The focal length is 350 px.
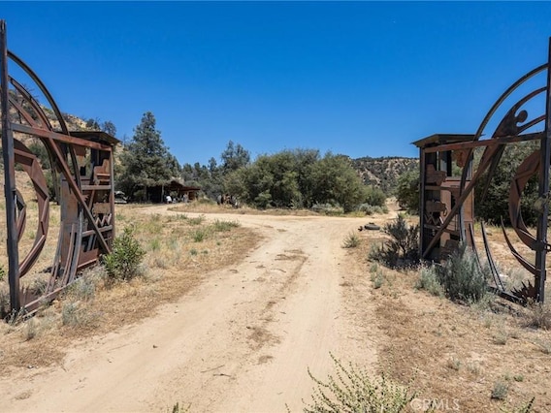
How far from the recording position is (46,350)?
3.57 meters

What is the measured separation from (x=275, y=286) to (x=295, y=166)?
2497 centimetres

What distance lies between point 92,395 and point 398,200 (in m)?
29.3

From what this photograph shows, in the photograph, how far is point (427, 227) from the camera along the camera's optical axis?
24.6ft

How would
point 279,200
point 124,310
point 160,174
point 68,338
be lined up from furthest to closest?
point 160,174, point 279,200, point 124,310, point 68,338

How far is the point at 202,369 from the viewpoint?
11.0 ft

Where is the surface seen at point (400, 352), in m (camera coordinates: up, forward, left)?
(-1.52, 3.72, -1.29)

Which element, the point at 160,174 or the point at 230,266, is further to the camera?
the point at 160,174

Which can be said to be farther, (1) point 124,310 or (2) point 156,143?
(2) point 156,143

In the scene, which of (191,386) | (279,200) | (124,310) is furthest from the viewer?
(279,200)

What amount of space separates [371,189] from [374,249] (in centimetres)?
2720

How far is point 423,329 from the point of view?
433 cm

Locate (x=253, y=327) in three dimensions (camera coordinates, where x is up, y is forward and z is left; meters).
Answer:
(-1.51, 4.40, 0.28)

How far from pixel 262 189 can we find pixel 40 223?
83.2 feet

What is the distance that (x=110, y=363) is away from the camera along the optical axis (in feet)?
11.2

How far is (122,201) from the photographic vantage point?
41.0 metres

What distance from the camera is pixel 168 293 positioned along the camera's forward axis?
5.78 metres

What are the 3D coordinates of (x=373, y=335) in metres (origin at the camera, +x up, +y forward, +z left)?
(-1.52, 4.18, -1.15)

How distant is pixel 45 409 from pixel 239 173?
30.4m

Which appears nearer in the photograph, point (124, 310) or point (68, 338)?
point (68, 338)

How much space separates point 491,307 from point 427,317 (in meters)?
1.12

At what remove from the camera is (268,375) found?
10.7 feet

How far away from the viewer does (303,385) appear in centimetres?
313
